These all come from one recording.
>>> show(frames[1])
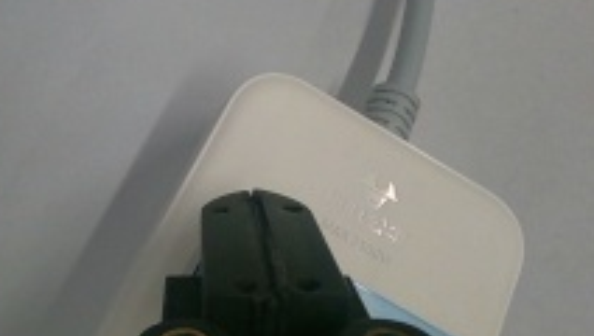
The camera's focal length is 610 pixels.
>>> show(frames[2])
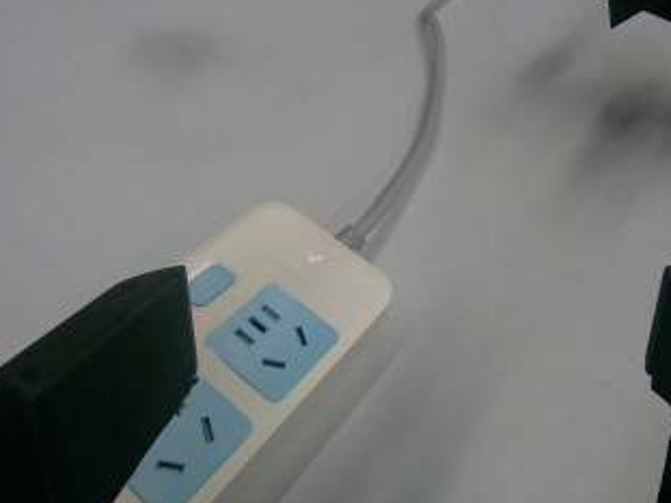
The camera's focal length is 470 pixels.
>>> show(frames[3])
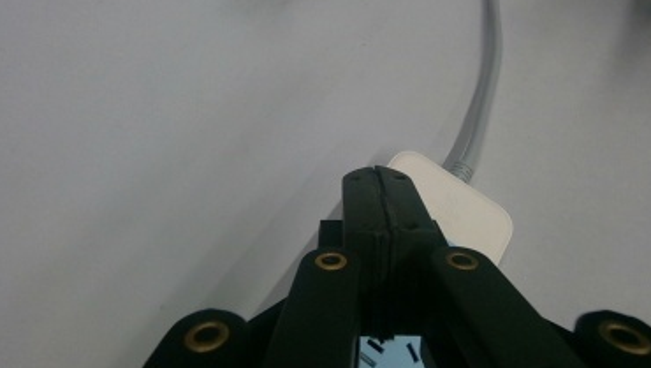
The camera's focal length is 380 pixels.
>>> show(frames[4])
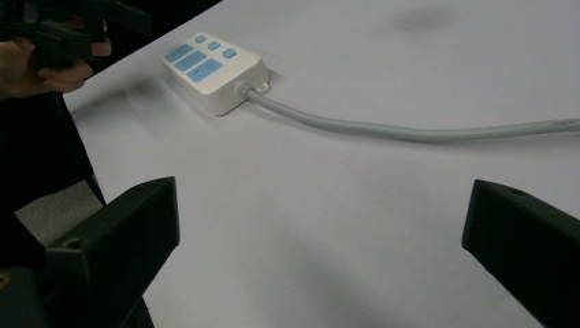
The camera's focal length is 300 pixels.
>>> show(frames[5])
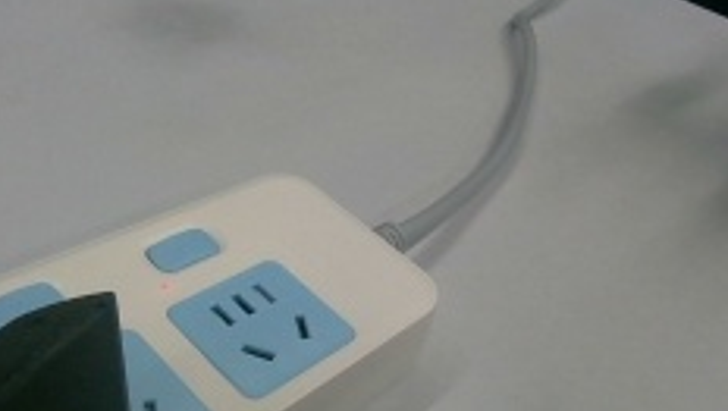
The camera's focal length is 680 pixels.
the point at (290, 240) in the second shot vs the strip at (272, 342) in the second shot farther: point at (290, 240) in the second shot
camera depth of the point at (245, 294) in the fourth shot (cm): 16.9
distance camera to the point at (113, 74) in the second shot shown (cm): 28.9
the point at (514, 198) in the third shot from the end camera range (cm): 22.5
